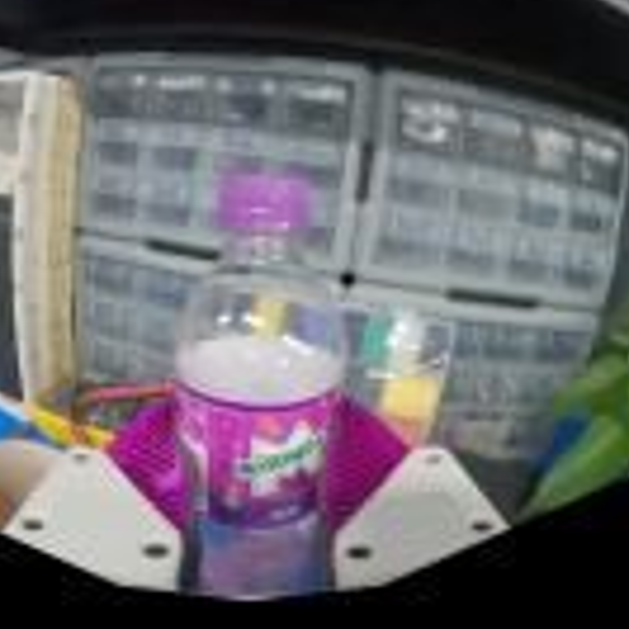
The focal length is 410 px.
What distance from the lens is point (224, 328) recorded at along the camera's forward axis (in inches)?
4.26

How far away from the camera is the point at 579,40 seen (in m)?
0.238

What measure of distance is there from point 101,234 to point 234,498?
0.342 meters

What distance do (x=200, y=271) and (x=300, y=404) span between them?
28.5 cm

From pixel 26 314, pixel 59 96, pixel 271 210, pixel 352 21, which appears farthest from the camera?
pixel 352 21

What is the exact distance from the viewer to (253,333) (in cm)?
10.7

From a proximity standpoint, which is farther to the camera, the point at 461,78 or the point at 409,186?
the point at 461,78

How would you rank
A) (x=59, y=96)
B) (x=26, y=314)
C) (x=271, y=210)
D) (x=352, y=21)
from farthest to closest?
1. (x=352, y=21)
2. (x=26, y=314)
3. (x=59, y=96)
4. (x=271, y=210)

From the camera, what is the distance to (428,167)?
0.323 metres

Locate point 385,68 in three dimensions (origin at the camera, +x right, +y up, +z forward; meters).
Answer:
(0.098, 0.294, 0.440)

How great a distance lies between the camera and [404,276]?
35.6 cm

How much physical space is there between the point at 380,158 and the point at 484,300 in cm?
16.2

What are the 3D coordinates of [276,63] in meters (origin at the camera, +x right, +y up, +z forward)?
(-0.027, 0.208, 0.301)

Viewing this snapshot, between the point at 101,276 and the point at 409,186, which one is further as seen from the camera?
the point at 101,276

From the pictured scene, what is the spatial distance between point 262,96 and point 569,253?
324 mm

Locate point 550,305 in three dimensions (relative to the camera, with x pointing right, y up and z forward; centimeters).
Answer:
(23.5, -0.4, 36.1)

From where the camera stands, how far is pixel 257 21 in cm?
38.3

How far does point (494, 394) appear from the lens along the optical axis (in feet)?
1.303

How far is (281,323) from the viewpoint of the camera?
0.109 metres

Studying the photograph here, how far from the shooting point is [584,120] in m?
0.295

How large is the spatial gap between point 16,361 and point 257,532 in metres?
0.344

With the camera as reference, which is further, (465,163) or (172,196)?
(172,196)

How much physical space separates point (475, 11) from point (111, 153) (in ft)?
1.180
